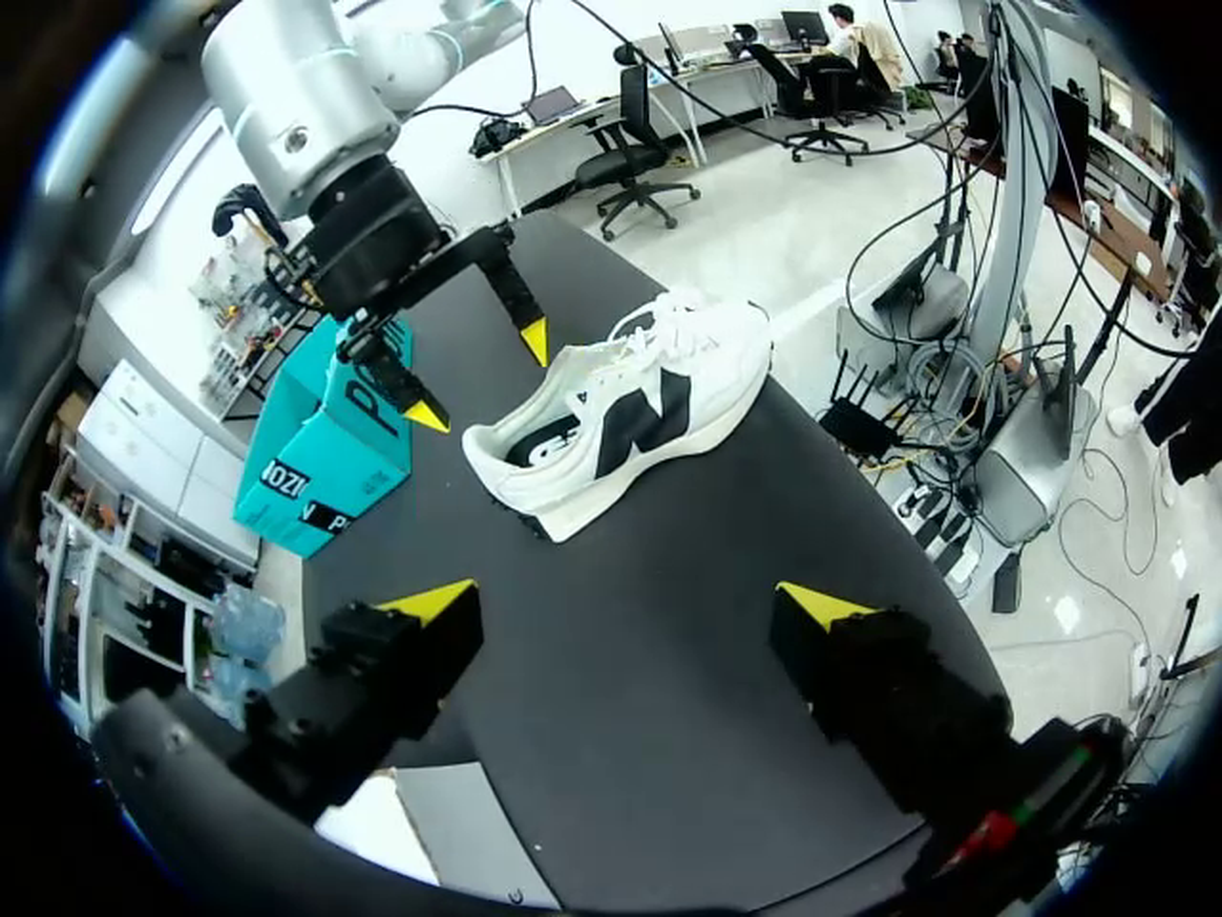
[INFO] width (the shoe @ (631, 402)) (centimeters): 11.4
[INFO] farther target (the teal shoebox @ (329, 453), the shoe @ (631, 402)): teal shoebox
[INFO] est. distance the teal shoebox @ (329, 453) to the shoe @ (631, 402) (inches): 14.8
